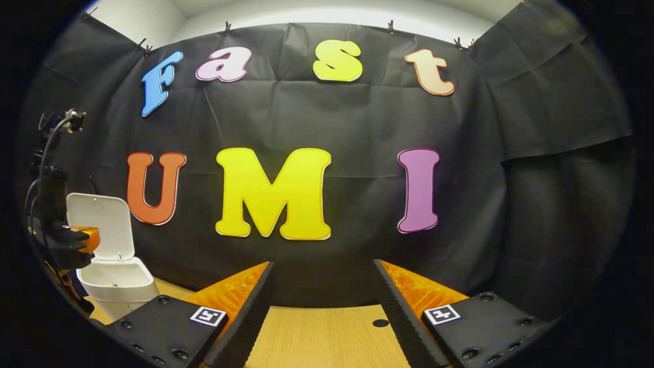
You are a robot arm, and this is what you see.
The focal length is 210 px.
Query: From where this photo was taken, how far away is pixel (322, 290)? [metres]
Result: 0.604
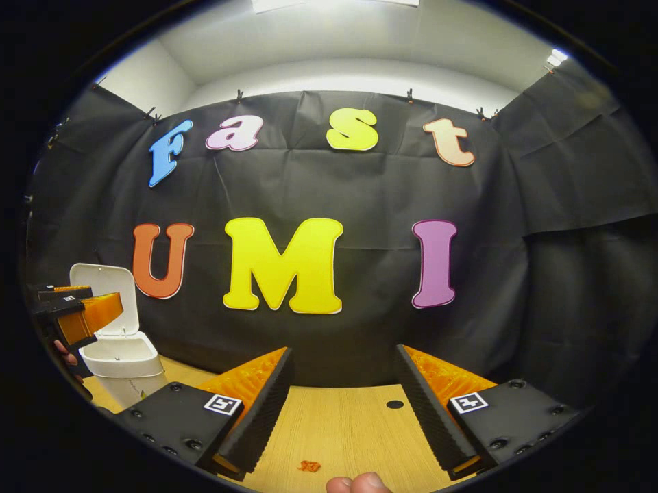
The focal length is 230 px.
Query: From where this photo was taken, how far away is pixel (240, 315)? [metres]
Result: 0.578
